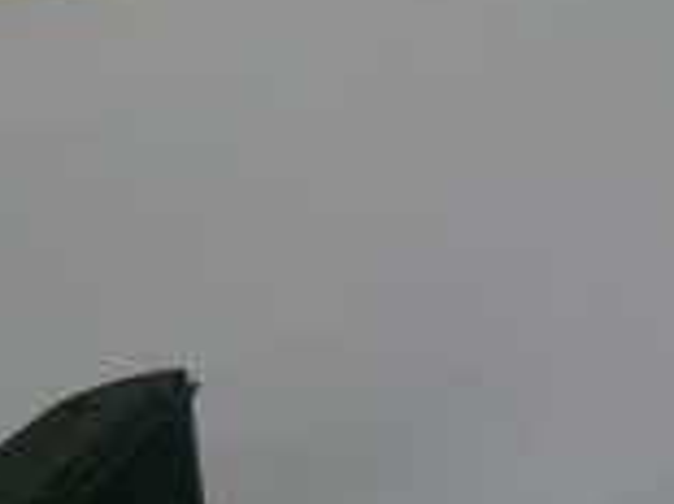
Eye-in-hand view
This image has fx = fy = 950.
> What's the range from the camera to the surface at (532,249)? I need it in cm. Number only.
23.9
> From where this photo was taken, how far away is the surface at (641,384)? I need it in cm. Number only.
19.8
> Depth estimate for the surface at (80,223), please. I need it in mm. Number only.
258
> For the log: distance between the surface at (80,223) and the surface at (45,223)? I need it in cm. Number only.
0.8
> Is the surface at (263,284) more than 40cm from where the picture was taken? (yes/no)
No.
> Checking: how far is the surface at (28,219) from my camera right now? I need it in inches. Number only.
10.2
